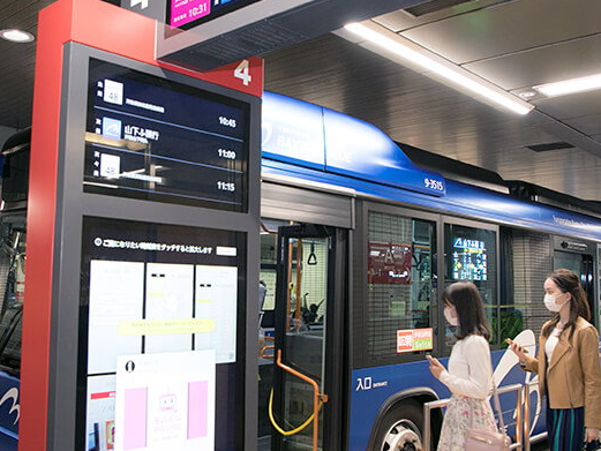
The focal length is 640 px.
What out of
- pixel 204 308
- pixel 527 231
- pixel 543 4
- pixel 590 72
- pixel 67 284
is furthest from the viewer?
pixel 527 231

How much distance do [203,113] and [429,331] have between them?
3.59 metres

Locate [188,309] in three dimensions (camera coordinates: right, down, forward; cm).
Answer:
(-51, 38, 288)

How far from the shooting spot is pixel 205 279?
296cm

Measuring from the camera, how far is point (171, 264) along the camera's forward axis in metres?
2.83

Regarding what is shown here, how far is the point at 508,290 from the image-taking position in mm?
7254

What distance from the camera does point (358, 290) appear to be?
16.8ft

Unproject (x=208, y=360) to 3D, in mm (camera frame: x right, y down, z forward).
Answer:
(-429, 625, 2949)

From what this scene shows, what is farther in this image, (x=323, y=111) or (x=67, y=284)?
(x=323, y=111)

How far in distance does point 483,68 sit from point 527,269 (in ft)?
9.48

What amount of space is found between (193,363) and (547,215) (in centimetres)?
667

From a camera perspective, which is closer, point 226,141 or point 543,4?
point 226,141

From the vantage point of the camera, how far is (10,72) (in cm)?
702

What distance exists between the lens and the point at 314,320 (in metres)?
5.14

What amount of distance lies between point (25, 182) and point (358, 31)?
9.38 ft

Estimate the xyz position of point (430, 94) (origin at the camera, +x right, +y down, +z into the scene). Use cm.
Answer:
(136, -138, 672)

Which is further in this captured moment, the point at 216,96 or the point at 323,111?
the point at 323,111

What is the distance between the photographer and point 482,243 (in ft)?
22.1

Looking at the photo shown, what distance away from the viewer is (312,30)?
8.47ft

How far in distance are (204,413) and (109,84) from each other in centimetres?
153

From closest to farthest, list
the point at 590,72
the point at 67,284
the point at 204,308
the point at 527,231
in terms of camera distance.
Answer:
the point at 67,284
the point at 204,308
the point at 590,72
the point at 527,231

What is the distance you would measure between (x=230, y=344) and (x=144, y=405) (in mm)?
522

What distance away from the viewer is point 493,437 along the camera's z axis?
170 inches
